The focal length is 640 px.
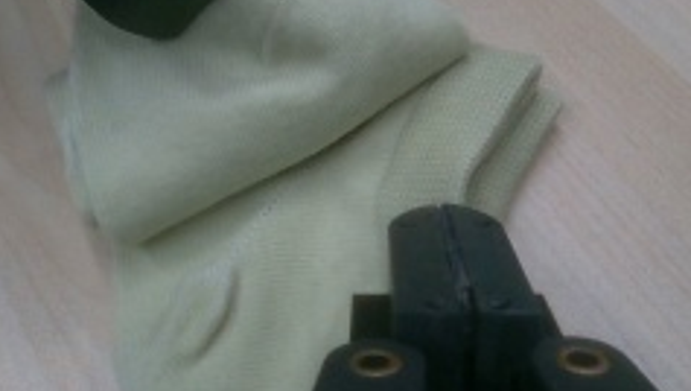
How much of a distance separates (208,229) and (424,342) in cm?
7.5

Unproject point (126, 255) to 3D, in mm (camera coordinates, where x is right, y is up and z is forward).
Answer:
(-46, -13, 137)

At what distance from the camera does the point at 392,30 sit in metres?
0.11

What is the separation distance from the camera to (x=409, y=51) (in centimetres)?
11.4

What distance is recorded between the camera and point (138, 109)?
0.13 meters

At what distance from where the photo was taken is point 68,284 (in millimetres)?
138

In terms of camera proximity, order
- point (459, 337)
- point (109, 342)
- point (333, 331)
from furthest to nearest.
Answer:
1. point (109, 342)
2. point (333, 331)
3. point (459, 337)

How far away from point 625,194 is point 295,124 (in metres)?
0.07

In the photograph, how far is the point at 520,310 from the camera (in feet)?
0.22

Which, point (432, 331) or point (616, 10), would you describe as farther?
point (616, 10)

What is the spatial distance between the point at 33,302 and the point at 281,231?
6.0cm

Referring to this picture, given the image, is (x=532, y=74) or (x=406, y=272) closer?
(x=406, y=272)

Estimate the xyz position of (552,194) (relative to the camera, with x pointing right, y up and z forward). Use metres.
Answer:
(0.042, 0.000, 0.127)

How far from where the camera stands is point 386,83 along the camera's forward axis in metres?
0.12

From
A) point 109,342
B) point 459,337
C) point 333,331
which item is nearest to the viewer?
point 459,337

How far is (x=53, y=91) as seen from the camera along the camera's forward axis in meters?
0.17

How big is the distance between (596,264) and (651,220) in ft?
0.05

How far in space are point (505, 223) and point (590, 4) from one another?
0.06 m

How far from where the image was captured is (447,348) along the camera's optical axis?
0.223 feet

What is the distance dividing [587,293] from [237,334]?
6.4 centimetres

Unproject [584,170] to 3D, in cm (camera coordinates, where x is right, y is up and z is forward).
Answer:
(5.0, 0.5, 12.8)

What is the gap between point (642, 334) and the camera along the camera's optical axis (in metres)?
0.11

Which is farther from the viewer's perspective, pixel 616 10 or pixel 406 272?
pixel 616 10
